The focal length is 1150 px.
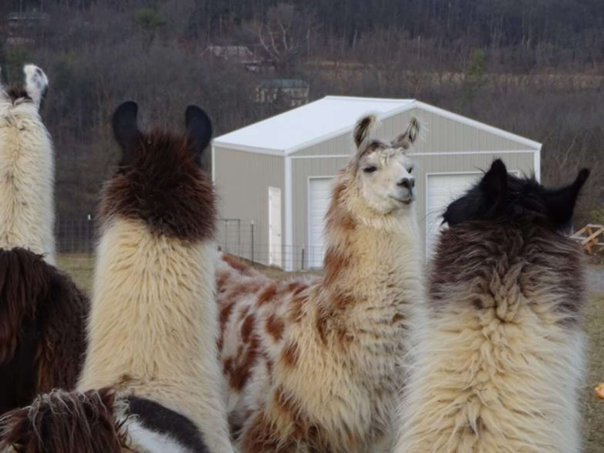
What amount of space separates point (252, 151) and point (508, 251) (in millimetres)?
27140

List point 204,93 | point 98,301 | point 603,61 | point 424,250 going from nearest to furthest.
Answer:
1. point 98,301
2. point 424,250
3. point 204,93
4. point 603,61

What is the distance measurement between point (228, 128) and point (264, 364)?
45880 mm

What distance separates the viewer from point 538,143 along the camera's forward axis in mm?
29641

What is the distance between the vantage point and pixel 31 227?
17.6 feet

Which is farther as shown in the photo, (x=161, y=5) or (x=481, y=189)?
(x=161, y=5)

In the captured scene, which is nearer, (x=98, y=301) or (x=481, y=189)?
(x=481, y=189)

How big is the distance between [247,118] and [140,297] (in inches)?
1934

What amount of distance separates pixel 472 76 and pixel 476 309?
2186 inches

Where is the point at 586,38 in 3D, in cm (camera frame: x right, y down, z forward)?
(1681, -1112, 6812)

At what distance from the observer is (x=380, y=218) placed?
4.98 metres

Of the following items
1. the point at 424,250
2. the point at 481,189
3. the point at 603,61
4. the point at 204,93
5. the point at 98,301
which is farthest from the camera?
the point at 603,61

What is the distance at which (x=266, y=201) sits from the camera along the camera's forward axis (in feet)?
96.9

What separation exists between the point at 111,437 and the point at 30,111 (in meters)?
3.46

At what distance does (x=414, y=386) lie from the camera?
3016mm

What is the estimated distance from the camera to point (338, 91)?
5681 centimetres

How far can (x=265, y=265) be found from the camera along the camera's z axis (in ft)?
91.9

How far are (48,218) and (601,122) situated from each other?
142 feet

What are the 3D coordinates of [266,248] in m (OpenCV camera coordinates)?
(-0.92, 0.56, 29.62)

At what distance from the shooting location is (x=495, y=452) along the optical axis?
2.82 metres

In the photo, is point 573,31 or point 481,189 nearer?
point 481,189

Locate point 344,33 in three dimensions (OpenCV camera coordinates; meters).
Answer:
(2.62, -11.85, 70.81)

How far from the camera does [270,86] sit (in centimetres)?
5506
